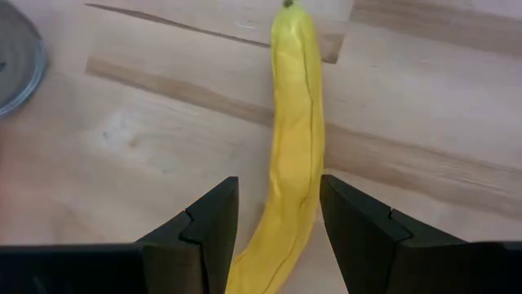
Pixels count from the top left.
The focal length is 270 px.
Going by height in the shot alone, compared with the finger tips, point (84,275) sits lower.
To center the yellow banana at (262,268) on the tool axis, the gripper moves 9 millimetres left and 54 millimetres down.
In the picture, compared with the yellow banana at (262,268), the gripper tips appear higher.
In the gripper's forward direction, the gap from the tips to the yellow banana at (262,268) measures 13 millimetres.
